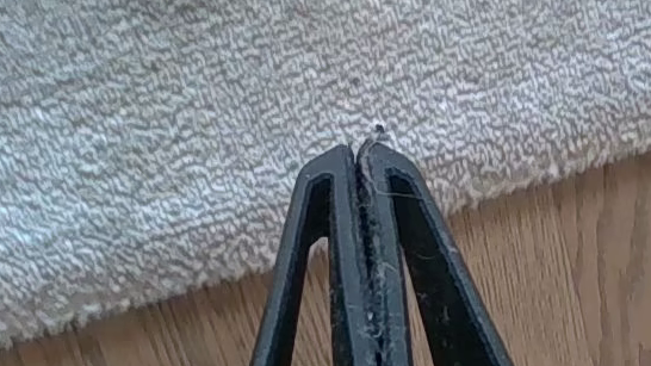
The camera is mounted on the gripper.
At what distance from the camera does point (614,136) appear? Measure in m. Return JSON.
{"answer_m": 0.394}
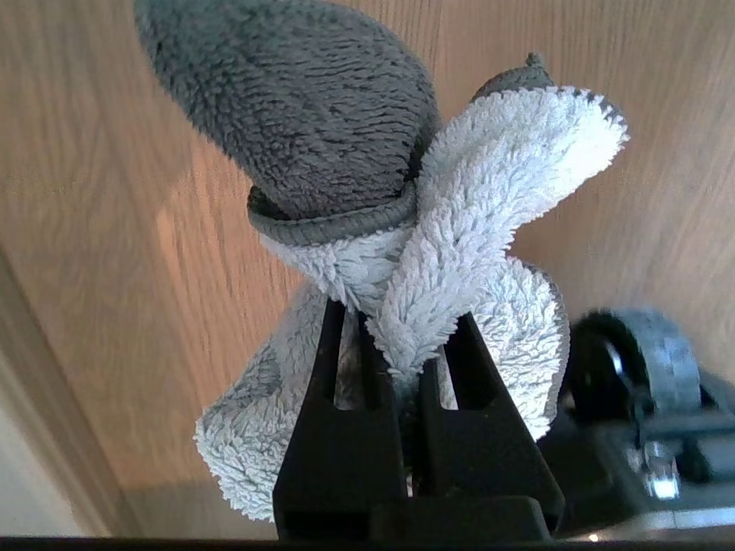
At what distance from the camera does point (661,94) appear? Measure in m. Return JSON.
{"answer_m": 0.420}
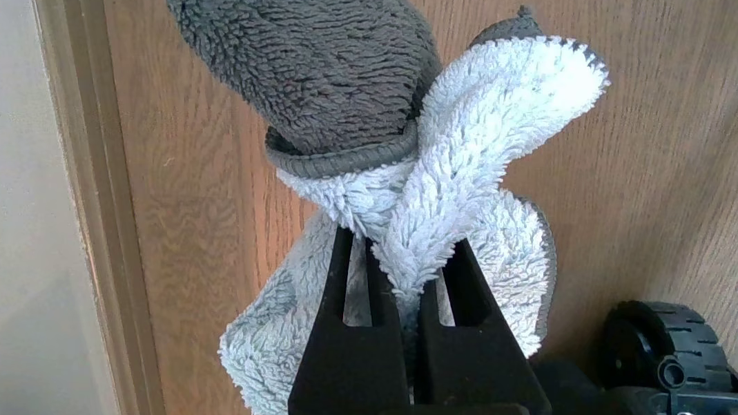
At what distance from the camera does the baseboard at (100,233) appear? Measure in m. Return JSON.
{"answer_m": 0.431}
